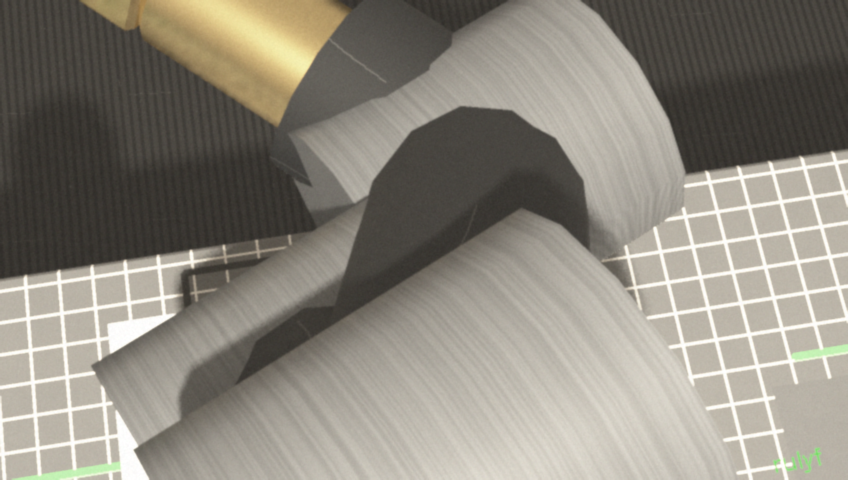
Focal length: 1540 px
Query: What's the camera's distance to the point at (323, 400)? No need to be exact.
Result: The camera is separated from the point at (323, 400) by 350 mm.
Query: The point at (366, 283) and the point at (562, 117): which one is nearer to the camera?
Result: Of the point at (562, 117) and the point at (366, 283), the one nearer the lens is the point at (366, 283).
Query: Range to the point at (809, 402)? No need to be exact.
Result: The point at (809, 402) sits 700 mm from the camera.
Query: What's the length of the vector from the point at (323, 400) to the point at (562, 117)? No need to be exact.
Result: As the crow flies, the point at (323, 400) to the point at (562, 117) is 218 mm.
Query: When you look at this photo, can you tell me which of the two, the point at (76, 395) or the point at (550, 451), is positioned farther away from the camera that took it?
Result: Between the point at (76, 395) and the point at (550, 451), the more distant from the lens is the point at (76, 395).
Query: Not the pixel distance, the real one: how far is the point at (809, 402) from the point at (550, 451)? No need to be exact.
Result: The straight-line distance between the point at (809, 402) and the point at (550, 451) is 392 mm.
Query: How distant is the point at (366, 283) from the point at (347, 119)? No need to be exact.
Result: The real-world distance between the point at (347, 119) and the point at (366, 283) is approximately 131 mm.
